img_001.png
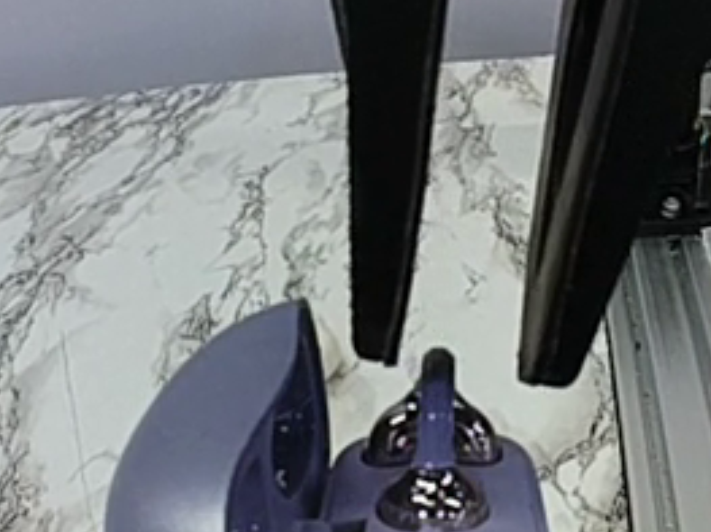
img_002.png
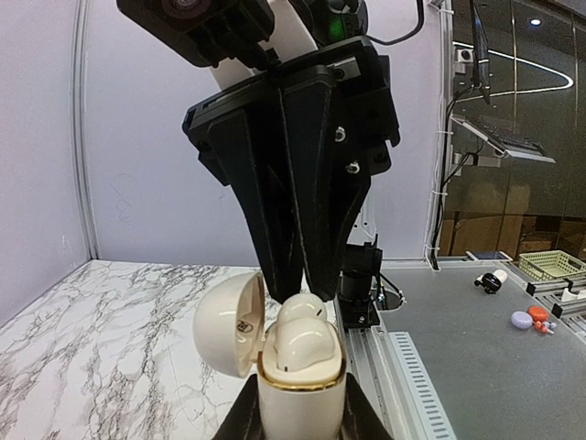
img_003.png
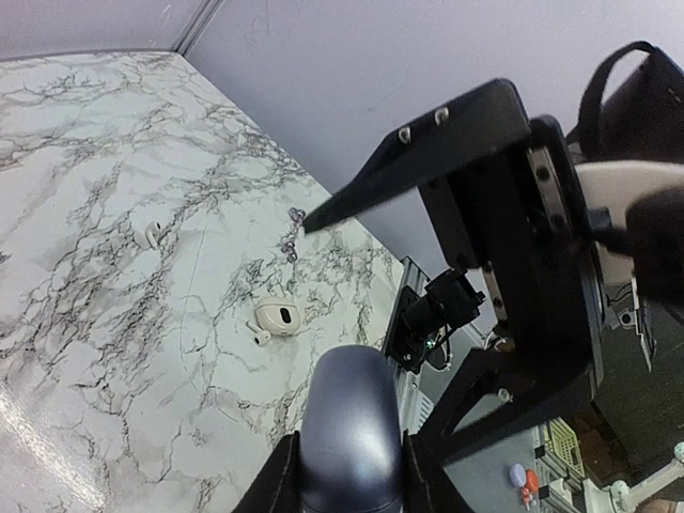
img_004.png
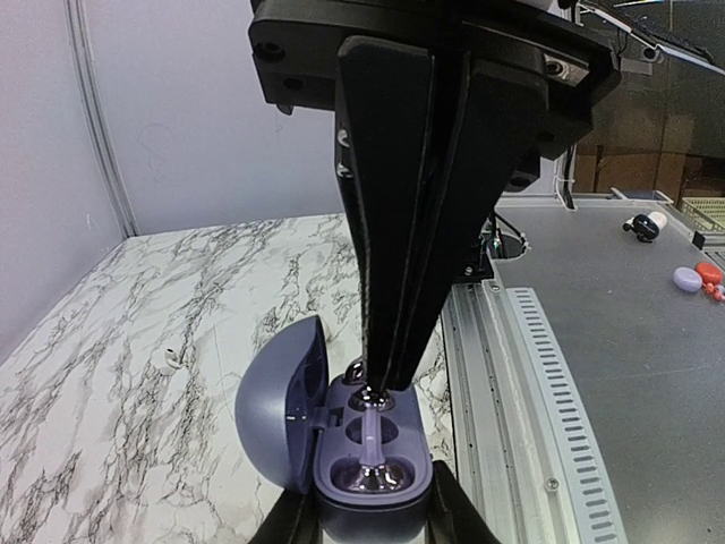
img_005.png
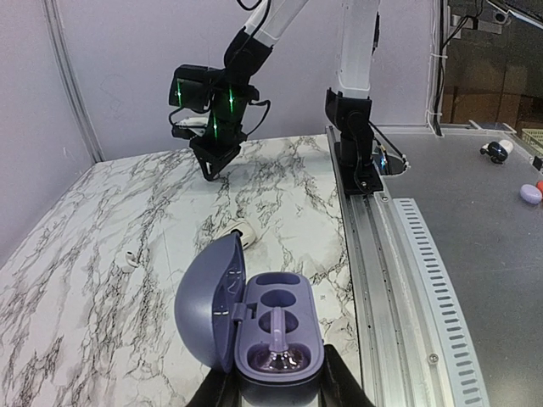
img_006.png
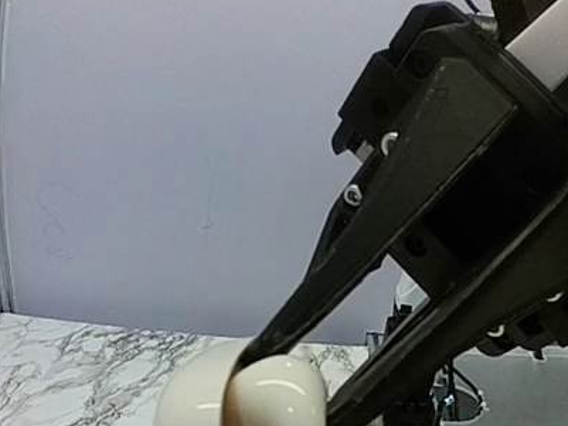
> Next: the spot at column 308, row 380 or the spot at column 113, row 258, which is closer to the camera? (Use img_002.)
the spot at column 308, row 380
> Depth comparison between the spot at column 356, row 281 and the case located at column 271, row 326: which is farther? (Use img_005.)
the spot at column 356, row 281
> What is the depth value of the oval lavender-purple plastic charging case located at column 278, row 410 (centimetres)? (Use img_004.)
7 centimetres
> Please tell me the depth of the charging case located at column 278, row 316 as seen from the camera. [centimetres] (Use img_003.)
39 centimetres
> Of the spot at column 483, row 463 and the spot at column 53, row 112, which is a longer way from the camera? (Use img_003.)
the spot at column 483, row 463
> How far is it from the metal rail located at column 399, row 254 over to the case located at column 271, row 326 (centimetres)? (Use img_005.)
31 centimetres
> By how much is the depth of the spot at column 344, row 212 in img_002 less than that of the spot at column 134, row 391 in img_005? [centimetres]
10 centimetres
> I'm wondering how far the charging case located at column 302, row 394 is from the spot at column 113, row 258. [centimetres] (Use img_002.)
99 centimetres
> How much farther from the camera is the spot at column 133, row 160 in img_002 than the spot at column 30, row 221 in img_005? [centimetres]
23 centimetres
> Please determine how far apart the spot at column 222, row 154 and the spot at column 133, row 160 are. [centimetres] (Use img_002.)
79 centimetres
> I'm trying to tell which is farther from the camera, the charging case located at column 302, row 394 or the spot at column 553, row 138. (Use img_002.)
the spot at column 553, row 138
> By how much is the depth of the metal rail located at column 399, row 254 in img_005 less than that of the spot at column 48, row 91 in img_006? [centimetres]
45 centimetres
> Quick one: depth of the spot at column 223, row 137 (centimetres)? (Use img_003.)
57 centimetres
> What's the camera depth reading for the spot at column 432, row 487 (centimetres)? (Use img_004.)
7 centimetres
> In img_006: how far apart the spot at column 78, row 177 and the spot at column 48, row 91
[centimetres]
17 centimetres
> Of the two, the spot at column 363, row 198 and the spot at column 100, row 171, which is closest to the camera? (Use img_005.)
the spot at column 363, row 198
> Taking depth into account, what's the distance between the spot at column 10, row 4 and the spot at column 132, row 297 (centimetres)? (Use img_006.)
63 centimetres
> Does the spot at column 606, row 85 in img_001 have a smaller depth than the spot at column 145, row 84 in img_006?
yes
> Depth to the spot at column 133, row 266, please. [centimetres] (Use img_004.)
66 centimetres
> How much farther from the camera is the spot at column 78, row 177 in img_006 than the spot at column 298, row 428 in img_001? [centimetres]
71 centimetres
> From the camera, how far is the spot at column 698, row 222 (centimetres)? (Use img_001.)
48 centimetres
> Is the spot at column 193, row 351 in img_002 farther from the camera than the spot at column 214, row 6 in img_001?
no
